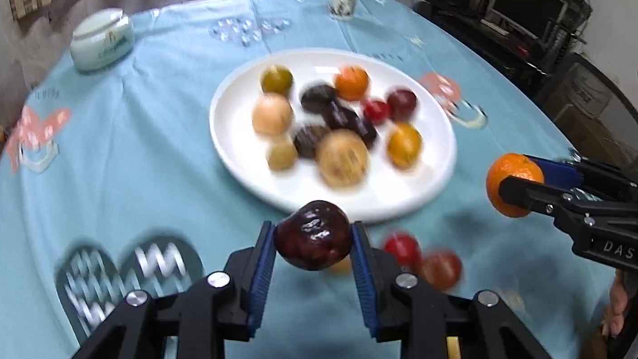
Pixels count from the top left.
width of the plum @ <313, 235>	3.0 centimetres
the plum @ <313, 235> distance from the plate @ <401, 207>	12.4 centimetres
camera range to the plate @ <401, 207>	20.3 centimetres
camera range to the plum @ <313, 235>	10.0 centimetres
